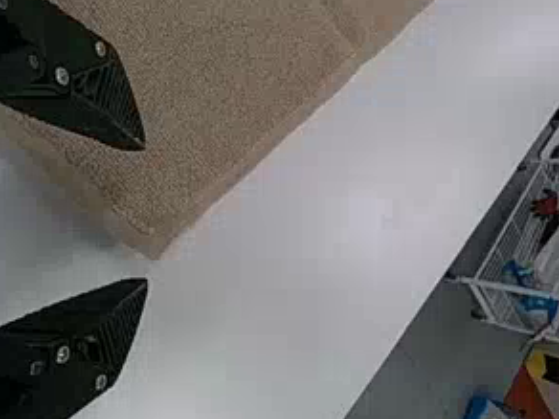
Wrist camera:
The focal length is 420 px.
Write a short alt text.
Brown towel between open black gripper fingers
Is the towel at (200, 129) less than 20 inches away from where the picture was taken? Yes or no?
yes
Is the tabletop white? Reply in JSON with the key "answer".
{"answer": "yes"}
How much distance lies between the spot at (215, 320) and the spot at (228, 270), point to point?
1 inch
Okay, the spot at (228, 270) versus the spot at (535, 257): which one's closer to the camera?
the spot at (228, 270)
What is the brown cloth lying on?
A white table
